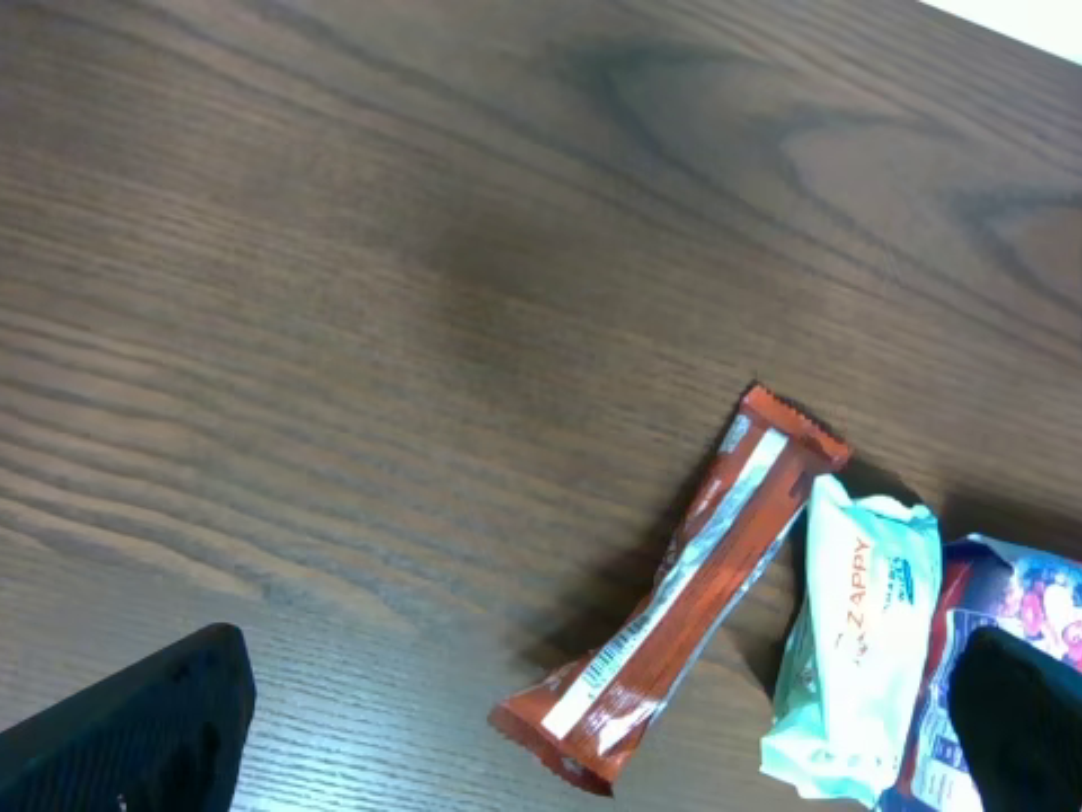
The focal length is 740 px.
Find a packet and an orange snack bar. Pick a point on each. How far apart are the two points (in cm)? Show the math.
Packet: at (848, 684), depth ≈ 26.3 cm
Orange snack bar: at (578, 720), depth ≈ 25.4 cm
Offset in the image plane ≈ 9.8 cm
Depth offset = 26.3 - 25.4 = 0.9 cm
Straight-line distance = √(offset in the image plane² + depth offset²) = √(9.8² + 0.9²) = 9.8 cm
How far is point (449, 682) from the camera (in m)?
0.283
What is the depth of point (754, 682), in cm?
30.5
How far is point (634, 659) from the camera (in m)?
0.258
